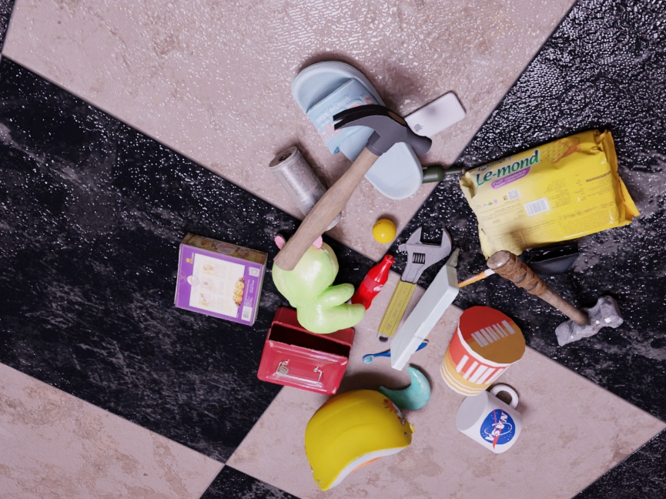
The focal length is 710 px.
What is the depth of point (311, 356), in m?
1.262
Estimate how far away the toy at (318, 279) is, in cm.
119.1
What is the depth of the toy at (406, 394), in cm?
137.2
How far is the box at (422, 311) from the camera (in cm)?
118.2
